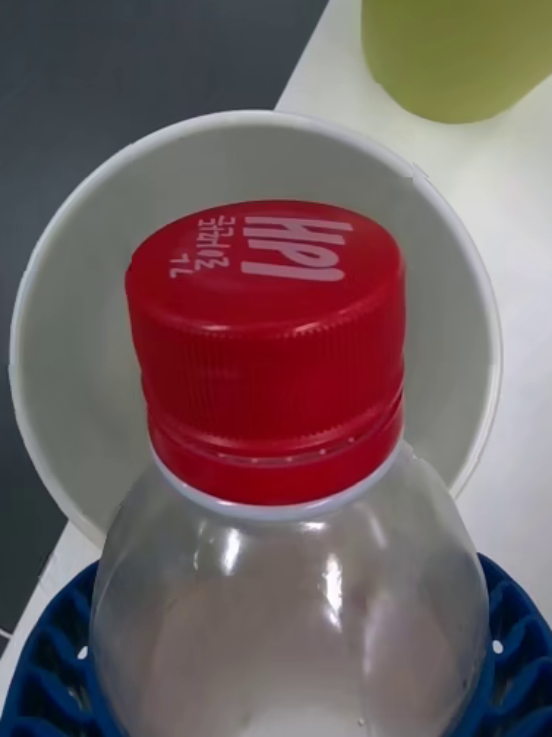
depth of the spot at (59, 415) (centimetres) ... 27.1
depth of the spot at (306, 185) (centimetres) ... 29.8
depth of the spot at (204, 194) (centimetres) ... 30.4
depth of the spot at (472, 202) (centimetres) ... 46.9
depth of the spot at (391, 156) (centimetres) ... 24.1
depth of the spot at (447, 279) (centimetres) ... 26.2
